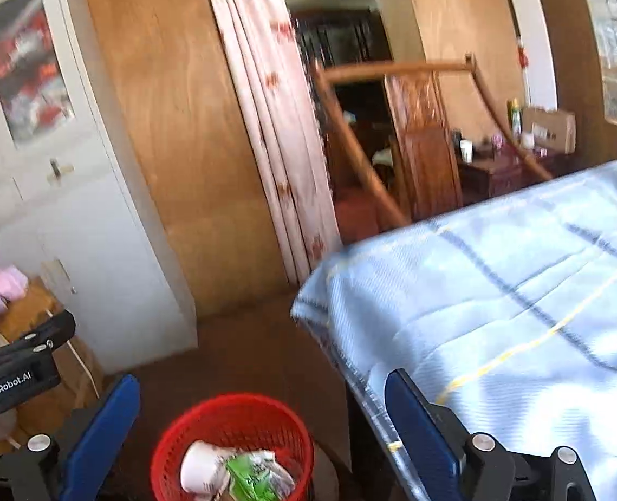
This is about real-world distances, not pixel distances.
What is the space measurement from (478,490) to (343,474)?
0.530 metres

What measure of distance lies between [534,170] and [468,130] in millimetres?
1370

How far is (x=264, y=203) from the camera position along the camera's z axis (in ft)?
5.411

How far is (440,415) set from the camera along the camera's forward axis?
0.083 m

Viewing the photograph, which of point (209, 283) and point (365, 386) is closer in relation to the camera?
point (365, 386)

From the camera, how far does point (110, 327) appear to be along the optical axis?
1195 mm

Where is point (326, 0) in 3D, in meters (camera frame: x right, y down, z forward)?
(0.292, -2.622, 2.767)

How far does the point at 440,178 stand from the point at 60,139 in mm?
1207

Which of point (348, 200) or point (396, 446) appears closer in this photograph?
point (396, 446)

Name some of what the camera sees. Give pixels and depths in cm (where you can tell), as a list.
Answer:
- white paper cup (200, 467): 35.2 cm
- pale blue cloth (533, 326): 19.9 cm
- red mesh basket (167, 440)
- green packet (254, 483): 29.9 cm

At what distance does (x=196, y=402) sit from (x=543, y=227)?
1193 mm

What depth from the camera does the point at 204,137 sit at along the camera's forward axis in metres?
1.434

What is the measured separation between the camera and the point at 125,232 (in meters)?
1.084

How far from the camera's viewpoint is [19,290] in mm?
808

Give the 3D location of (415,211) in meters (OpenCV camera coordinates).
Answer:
(0.292, -0.109, 0.872)

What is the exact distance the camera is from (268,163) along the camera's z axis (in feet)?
5.074

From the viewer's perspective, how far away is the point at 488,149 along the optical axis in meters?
1.822

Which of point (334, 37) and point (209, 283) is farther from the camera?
point (334, 37)
